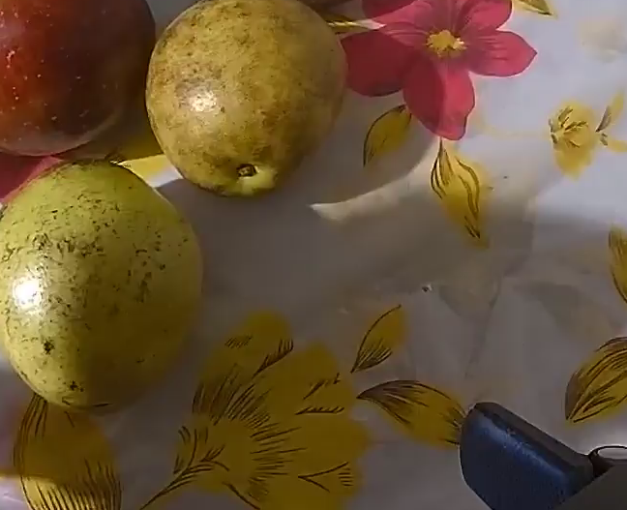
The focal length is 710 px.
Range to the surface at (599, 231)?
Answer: Somewhere near 241 millimetres.
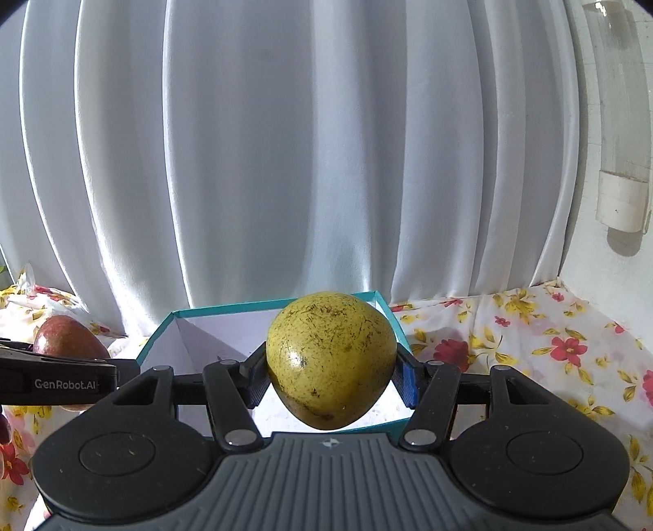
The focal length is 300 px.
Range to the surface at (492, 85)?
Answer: Somewhere near 345 millimetres.
